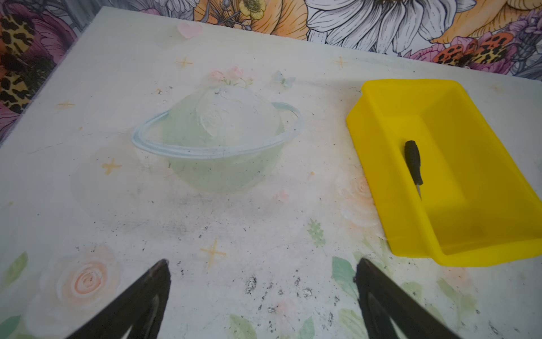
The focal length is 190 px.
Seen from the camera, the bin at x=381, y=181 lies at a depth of 0.270 metres.
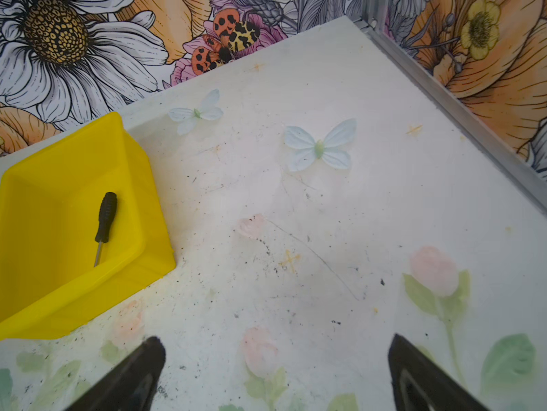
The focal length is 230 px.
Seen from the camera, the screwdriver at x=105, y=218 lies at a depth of 0.321 metres.
